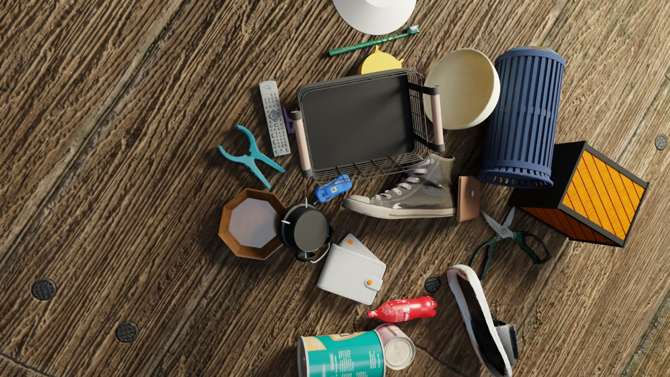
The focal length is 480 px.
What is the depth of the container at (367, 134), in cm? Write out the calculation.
Edges: (296, 138), (440, 112)
Actual size across the line of sight ≈ 25.3 cm
Size in pixels = √((440 - 296)² + (138 - 112)²) = 146 px
Distance from the camera = focal length × actual size / size in pixels = 480 × 25.3 / 146 = 83.2 cm
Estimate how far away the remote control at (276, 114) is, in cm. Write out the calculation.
Edges: (266, 81), (282, 155)
Actual size across the line of sight ≈ 13.9 cm
Size in pixels = √((282 - 266)² + (155 - 81)²) = 76 px
Distance from the camera = focal length × actual size / size in pixels = 480 × 13.9 / 76 = 87.8 cm
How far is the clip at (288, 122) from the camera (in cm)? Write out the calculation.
Edges: (284, 106), (290, 134)
Actual size across the line of sight ≈ 5.2 cm
Size in pixels = √((290 - 284)² + (134 - 106)²) = 29 px
Distance from the camera = focal length × actual size / size in pixels = 480 × 5.2 / 29 = 86.1 cm
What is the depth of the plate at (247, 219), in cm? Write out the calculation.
Edges: (252, 188), (252, 259)
Actual size across the line of sight ≈ 12.8 cm
Size in pixels = 259 - 188 = 71 px
Distance from the camera = focal length × actual size / size in pixels = 480 × 12.8 / 71 = 86.5 cm
